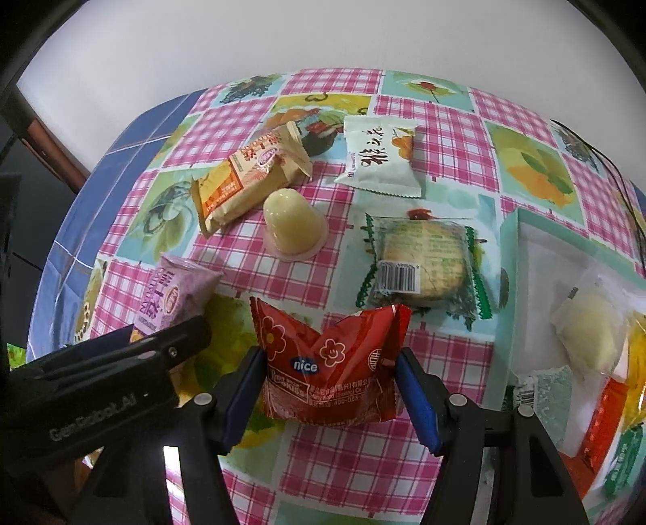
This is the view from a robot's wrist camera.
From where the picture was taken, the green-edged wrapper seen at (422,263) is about 135 mm away.
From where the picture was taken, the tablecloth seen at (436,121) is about 195 mm away.
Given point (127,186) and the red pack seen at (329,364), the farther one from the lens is point (127,186).
